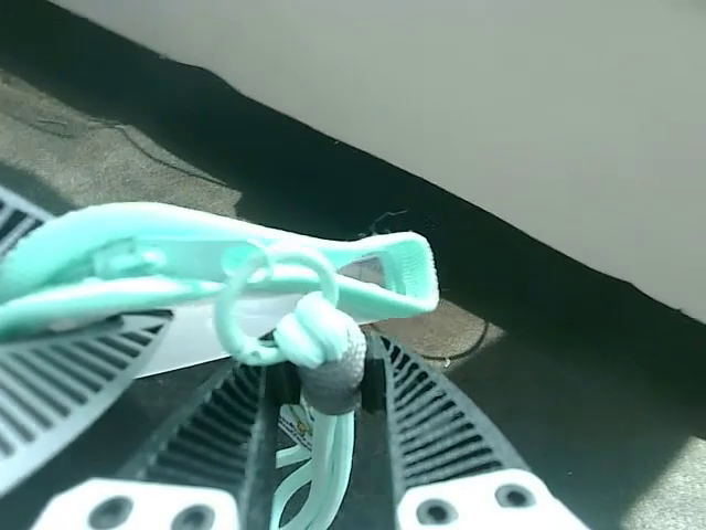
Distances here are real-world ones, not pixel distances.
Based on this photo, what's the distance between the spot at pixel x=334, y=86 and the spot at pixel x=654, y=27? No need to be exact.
22 centimetres.
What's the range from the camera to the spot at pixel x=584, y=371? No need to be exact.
37 centimetres.
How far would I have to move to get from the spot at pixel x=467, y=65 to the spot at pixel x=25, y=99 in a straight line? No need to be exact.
36 centimetres.
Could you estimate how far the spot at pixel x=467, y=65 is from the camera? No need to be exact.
35 centimetres.
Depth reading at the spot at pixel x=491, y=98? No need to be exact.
36 centimetres.
